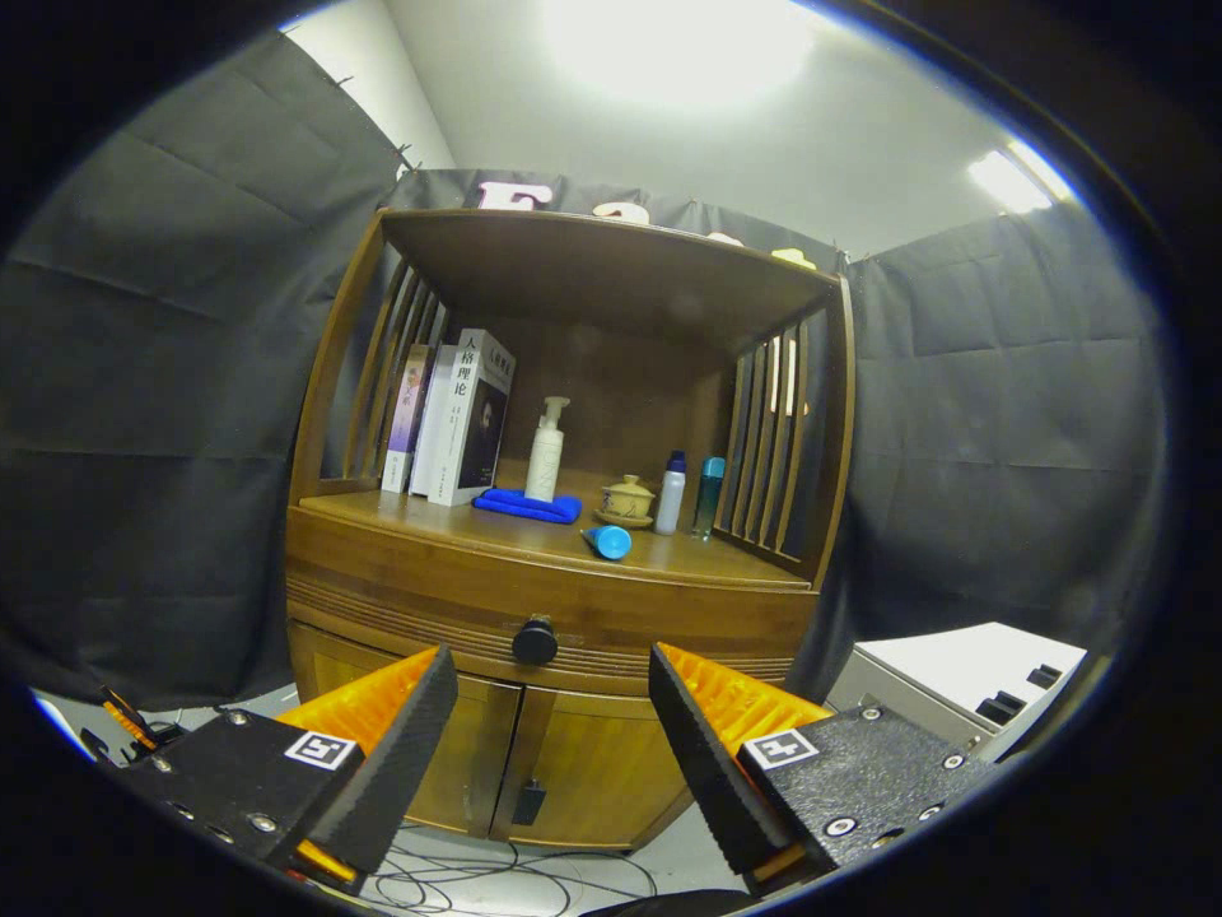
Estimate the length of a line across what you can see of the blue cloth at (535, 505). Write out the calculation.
Physical size ≈ 14.6 cm
Edges: (475, 498), (580, 511)
Apparent size = √((580 - 475)² + (511 - 498)²) = 106 px
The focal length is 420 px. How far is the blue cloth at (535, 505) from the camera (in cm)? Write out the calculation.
Depth = focal length · physical size / apparent size = 420 · 14.6 / 106 = 57.8 cm
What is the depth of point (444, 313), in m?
0.68
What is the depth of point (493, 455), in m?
0.67
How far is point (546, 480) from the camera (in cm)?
61.6
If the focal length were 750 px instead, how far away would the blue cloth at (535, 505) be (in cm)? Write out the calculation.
Depth = focal length · physical size / apparent size = 750 · 14.6 / 106 = 103.3 cm
